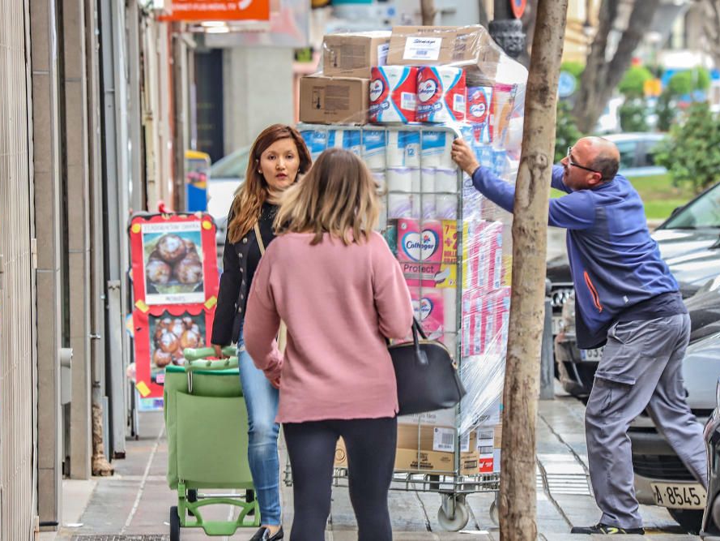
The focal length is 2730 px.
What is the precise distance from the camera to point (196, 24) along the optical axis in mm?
33958

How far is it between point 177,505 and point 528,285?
2962 mm

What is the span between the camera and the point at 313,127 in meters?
12.4

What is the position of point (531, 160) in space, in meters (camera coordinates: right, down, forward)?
(0.61, -0.39, 9.73)

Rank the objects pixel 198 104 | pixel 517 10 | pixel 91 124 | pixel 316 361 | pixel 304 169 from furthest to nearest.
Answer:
1. pixel 198 104
2. pixel 517 10
3. pixel 91 124
4. pixel 304 169
5. pixel 316 361

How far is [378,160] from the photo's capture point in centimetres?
1231

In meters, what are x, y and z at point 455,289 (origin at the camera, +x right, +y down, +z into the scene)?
(0.43, 0.08, 12.28)

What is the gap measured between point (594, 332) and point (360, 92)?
1766mm

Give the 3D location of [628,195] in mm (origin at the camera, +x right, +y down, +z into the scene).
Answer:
(1253, -348, 12771)

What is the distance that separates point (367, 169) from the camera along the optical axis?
9.38 meters

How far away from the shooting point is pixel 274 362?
10.1 m

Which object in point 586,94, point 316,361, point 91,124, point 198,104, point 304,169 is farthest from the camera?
point 198,104

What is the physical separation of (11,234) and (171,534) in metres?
2.25

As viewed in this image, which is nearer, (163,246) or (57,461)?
(57,461)

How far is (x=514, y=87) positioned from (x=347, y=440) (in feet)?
12.7

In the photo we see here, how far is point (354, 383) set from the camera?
358 inches

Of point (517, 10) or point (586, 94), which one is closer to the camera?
point (517, 10)

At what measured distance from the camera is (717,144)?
46623mm

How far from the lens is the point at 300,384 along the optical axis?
9106 mm

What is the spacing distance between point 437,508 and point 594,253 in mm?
1930

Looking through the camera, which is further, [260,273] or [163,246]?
[163,246]

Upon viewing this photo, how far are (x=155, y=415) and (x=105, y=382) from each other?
11.9 ft

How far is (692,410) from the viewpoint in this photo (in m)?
14.1
